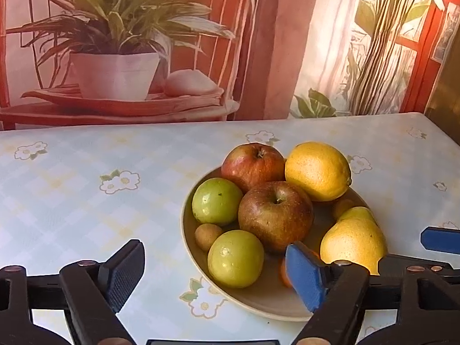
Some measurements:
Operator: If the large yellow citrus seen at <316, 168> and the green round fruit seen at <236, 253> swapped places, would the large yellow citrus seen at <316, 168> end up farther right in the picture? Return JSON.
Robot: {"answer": "no"}
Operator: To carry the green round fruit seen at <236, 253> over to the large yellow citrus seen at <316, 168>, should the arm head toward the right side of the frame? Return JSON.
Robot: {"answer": "yes"}
